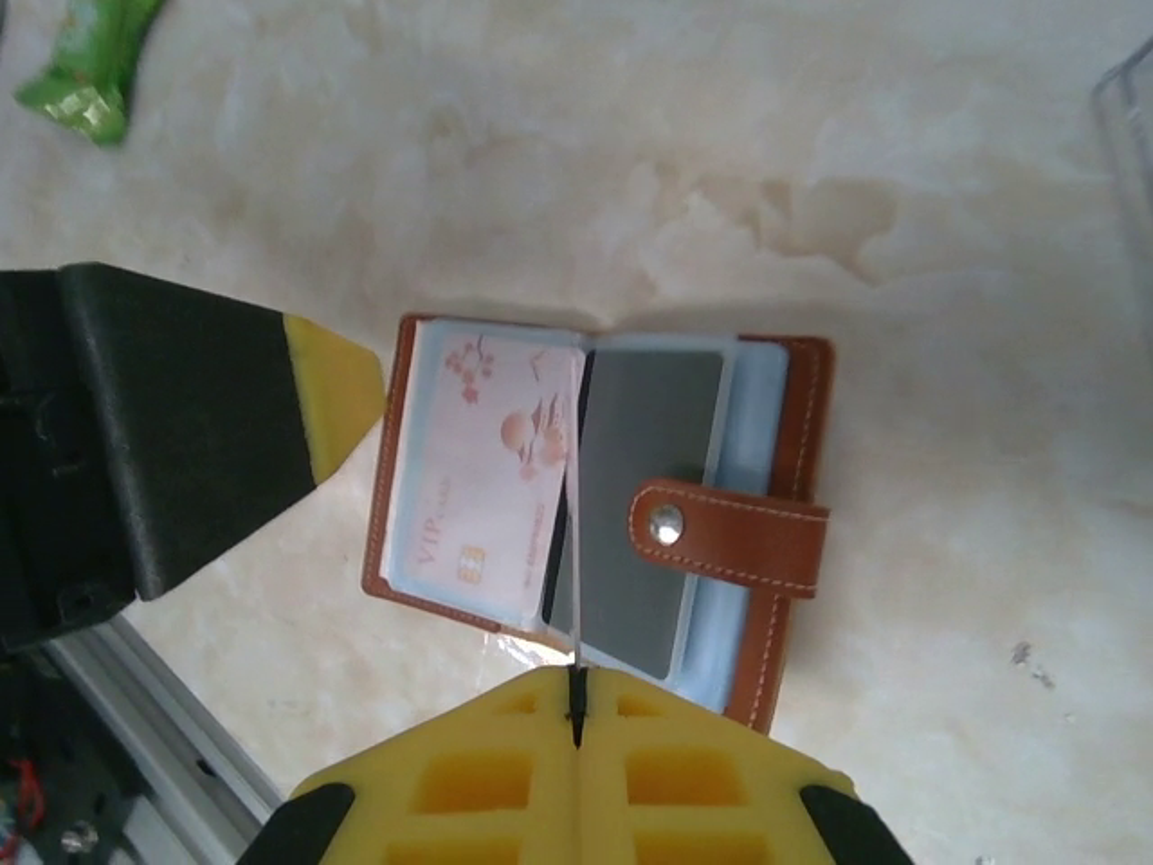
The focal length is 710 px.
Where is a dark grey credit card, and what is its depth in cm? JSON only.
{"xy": [645, 400], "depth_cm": 20.1}
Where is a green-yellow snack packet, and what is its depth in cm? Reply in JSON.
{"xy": [81, 91], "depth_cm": 35.2}
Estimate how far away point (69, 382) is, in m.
0.12
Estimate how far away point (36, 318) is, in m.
0.12
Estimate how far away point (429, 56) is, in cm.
27.2
